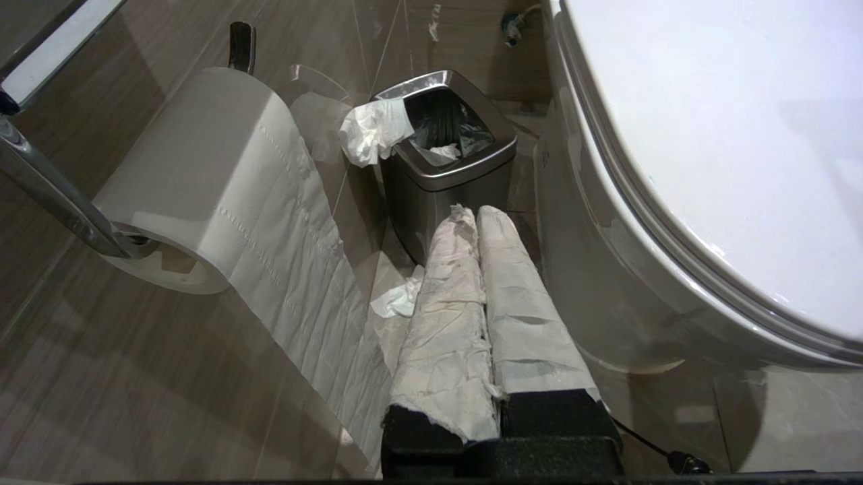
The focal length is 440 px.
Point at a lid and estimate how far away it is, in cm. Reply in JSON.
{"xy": [454, 115], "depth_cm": 79.0}
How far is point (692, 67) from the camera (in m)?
0.468
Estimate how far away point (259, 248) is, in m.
0.225
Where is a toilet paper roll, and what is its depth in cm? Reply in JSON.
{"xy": [214, 187], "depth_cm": 19.3}
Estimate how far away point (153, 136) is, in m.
0.197
